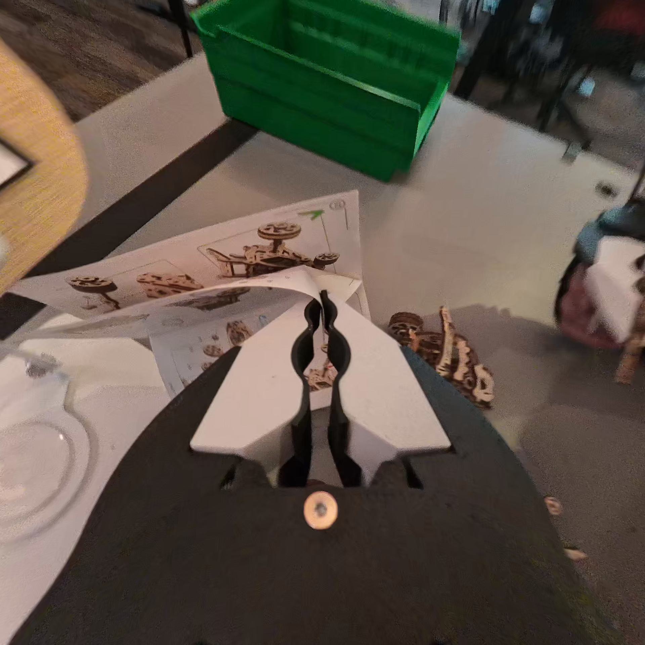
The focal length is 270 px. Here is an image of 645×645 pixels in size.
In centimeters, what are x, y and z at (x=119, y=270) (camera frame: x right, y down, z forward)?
(-9.3, -2.4, 12.4)

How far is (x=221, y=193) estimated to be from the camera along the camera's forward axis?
337 mm

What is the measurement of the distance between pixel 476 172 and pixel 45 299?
51.4cm

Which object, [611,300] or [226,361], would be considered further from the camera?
[611,300]

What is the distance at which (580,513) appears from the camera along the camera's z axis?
0.237 meters

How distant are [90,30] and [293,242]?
2620mm

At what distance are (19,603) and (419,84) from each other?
2.278 feet

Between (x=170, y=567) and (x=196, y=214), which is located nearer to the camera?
(x=170, y=567)

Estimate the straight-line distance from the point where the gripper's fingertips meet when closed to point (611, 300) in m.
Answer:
0.186

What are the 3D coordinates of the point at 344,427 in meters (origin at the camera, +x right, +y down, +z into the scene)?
(0.006, 0.027, 0.070)

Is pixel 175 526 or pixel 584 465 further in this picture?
pixel 584 465

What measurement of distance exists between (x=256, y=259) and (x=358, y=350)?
0.243 ft

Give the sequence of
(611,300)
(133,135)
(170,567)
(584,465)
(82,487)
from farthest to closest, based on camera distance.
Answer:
(133,135)
(584,465)
(82,487)
(611,300)
(170,567)

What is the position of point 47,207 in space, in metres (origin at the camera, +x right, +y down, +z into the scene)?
(-0.115, -0.048, 0.113)

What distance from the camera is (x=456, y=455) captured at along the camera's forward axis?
6.2 centimetres

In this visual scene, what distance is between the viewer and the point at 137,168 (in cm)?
33.7

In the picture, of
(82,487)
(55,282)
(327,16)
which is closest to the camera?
(55,282)

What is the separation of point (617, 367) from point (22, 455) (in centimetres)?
56.1

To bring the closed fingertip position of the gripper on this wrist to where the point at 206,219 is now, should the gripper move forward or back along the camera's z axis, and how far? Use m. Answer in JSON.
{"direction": "forward", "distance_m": 0.166}

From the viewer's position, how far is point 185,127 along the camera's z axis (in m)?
0.377

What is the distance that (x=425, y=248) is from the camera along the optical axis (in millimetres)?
340

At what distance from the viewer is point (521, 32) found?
1.968 m

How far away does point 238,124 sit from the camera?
39.4cm

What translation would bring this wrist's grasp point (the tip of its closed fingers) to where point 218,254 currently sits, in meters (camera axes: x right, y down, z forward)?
(-0.050, -0.017, -0.022)

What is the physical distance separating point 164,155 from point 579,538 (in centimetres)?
59.3

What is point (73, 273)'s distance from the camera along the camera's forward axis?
0.389ft

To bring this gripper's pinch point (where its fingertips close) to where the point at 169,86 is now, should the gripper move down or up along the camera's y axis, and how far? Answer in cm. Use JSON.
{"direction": "up", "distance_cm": 34.2}
